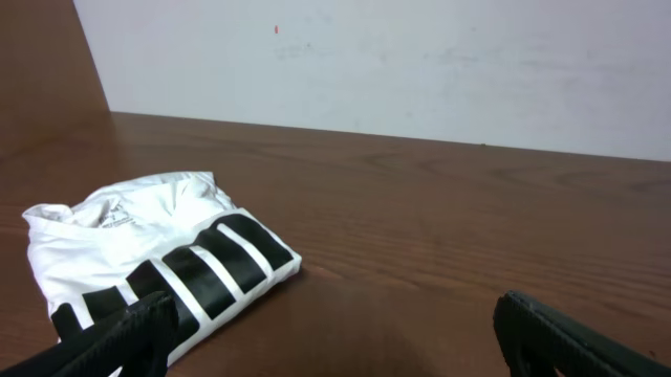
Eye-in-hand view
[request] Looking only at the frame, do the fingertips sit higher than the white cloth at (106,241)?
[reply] No.
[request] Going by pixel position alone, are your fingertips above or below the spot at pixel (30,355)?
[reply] The fingertips appear above the spot at pixel (30,355) in the picture.
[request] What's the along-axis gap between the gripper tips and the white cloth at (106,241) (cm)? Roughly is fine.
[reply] Approx. 18 cm.
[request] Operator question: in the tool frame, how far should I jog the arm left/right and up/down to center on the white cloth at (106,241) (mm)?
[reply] Go 209 mm to the left and 105 mm down.
